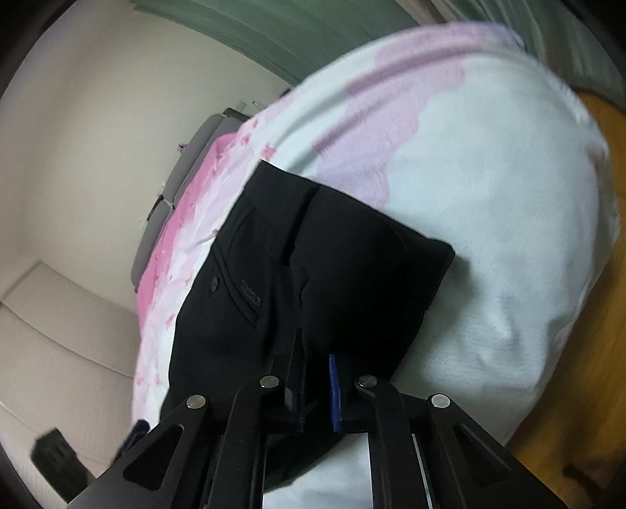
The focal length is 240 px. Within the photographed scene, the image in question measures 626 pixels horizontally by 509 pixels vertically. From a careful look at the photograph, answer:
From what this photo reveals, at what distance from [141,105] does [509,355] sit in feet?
9.083

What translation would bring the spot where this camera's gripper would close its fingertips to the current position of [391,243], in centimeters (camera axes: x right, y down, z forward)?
(3.5, -4.9, -2.1)

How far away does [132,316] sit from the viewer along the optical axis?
214.6cm

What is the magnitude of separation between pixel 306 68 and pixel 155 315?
1.882 metres

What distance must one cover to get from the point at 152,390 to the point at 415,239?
0.707 m

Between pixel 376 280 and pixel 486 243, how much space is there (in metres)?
0.071

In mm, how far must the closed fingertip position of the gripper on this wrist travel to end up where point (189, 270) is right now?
434

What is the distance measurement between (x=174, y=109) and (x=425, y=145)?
2.506 m

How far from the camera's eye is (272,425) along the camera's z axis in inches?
2.55

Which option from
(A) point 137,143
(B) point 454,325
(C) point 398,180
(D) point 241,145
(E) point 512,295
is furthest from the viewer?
(A) point 137,143

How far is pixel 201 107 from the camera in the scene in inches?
67.27

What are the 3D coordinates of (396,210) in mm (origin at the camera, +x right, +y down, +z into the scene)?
(54, -40, 149)

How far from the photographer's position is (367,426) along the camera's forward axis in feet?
0.210

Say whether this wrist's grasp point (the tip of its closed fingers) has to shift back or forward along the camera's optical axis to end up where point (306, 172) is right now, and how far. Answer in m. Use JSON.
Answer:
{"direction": "forward", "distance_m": 0.104}

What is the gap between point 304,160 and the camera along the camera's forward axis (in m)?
0.237

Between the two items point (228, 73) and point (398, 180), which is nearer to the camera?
point (398, 180)

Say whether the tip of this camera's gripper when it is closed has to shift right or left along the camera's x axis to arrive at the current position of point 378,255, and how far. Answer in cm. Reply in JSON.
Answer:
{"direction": "right", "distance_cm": 2.8}

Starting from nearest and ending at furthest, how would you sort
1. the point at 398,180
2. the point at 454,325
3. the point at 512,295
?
the point at 512,295
the point at 454,325
the point at 398,180

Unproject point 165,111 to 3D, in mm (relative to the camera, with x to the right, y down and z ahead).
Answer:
(-1428, -1527, 1578)

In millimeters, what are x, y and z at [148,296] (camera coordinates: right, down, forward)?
(-1226, 184, 1461)

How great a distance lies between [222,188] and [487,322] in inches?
20.98

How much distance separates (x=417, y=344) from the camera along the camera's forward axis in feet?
0.416

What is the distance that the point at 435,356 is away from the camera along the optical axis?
0.384 feet

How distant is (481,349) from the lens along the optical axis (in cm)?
10.0

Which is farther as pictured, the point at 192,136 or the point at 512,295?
the point at 192,136

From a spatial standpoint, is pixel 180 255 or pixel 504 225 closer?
pixel 504 225

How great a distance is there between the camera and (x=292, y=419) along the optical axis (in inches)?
2.59
